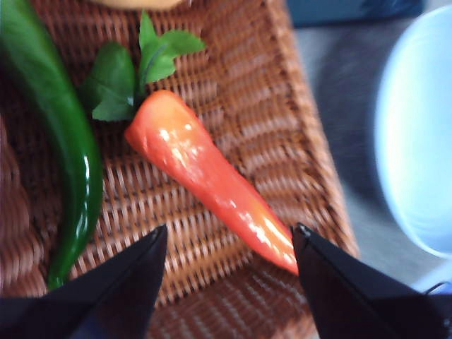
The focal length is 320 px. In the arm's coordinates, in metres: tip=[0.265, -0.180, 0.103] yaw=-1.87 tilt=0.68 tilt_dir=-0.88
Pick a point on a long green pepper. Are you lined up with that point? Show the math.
Long green pepper: at (60, 148)
Where the gripper would land if lowered vertically: (178, 234)
Offset right in the image ≈ -0.070 m
Offset up in the image ≈ 0.043 m
Image right, in the arm's axes = (cos(yaw), sin(yaw)) = (cos(-1.87), sin(-1.87)) = (-0.295, -0.956)
Image up, in the arm's axes = (-sin(yaw), cos(yaw)) = (0.956, -0.295)
Move = offset right · image right + offset up · image up = -0.070 · (-0.295, -0.956) + 0.043 · (0.956, -0.295) = (0.062, 0.054) m
New position = tip + move = (0.265, -0.180) + (0.062, 0.054) = (0.327, -0.126) m
Length of the move = √(0.062² + 0.054²) = 0.082 m
Lined up (within 0.02 m)? 0.082 ≥ 0.02, so no
